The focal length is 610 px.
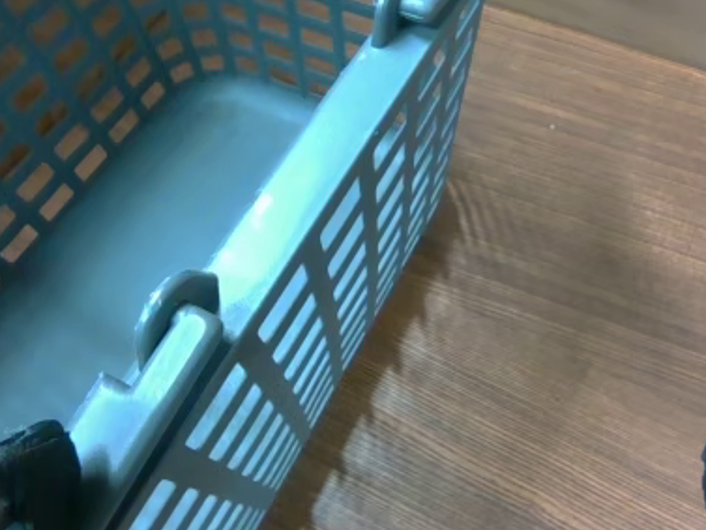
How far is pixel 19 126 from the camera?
15.00 inches

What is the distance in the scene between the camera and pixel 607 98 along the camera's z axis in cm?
47.8

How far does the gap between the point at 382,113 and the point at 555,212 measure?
302mm

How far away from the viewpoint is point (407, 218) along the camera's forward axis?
1.040 ft

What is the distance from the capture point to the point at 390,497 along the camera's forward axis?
363 mm

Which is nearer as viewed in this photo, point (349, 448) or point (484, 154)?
point (349, 448)

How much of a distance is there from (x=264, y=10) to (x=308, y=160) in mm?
285

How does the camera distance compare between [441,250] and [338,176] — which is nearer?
[338,176]

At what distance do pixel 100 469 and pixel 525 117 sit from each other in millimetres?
439

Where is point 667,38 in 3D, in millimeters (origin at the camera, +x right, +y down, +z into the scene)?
(261, -188, 477)

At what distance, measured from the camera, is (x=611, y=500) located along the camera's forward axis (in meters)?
0.35

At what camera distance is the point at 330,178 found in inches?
6.25

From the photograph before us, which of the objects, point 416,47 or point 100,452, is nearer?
point 100,452

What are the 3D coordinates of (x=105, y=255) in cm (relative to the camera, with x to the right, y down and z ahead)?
(-17.1, -0.7, 43.5)

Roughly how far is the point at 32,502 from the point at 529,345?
34.7 cm

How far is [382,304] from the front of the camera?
390mm

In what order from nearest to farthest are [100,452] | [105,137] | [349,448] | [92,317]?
[100,452], [349,448], [92,317], [105,137]

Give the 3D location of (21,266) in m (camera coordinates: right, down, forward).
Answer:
(-0.222, 0.001, 0.425)

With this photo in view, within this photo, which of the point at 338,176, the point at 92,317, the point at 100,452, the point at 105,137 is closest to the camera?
the point at 100,452

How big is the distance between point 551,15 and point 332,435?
0.40 meters

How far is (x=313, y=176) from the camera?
159mm

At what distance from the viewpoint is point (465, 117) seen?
0.49 meters

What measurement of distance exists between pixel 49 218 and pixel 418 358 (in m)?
0.27
